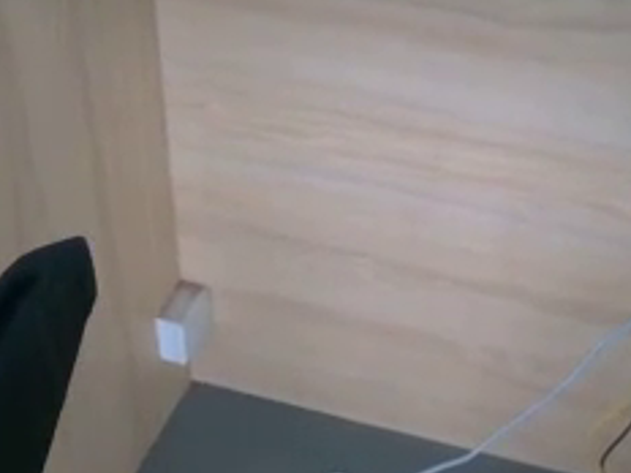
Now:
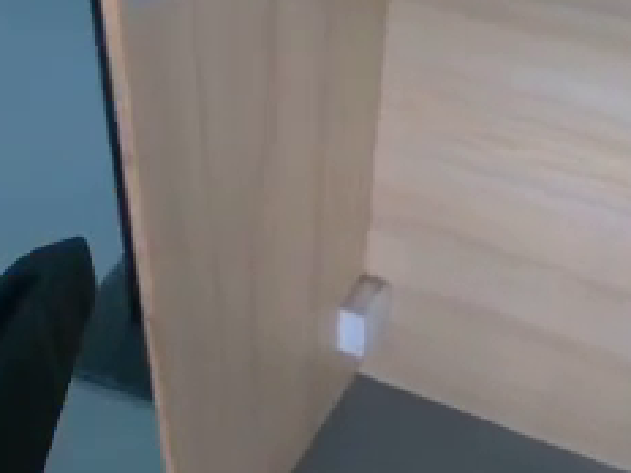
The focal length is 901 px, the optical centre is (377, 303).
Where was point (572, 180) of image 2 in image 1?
[366, 167]
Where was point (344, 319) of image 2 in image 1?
[161, 329]
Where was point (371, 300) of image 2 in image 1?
[188, 306]
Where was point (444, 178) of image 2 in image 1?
[242, 175]
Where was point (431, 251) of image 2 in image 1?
[242, 250]
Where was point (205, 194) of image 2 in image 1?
out of view
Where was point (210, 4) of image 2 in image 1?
out of view
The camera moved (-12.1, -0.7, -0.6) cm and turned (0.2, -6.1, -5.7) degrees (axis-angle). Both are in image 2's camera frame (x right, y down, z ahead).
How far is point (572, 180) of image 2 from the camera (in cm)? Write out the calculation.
Same point in image 1: (366, 167)
Lens distortion: small
Corrected for the turn = (366, 167) rotated by (-0.2, 6.1, 5.7) degrees = (476, 174)
Shift in x = 476 − 572 = -96 px
Pixels from centre = 476 − 377 = 99 px
Depth = (focal length × move right − pixels from centre × move ahead) / shift = (901 × (-12.1) − 99 × (-0.6)) / (-96) = (-10902.1 − (-59.4)) / (-96) = -10842.7 / (-96) = 112.9 cm
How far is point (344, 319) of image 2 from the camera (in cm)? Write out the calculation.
Same point in image 1: (161, 329)
Lens distortion: small
Corrected for the turn = (161, 329) rotated by (-0.2, 6.1, 5.7) degrees = (258, 315)
Shift in x = 258 − 344 = -86 px
Pixels from centre = 258 − 377 = -119 px
Depth = (focal length × move right − pixels from centre × move ahead) / shift = (901 × (-12.1) − (-119) × (-0.6)) / (-86) = (-10902.1 − 71.4) / (-86) = -10973.5 / (-86) = 127.6 cm
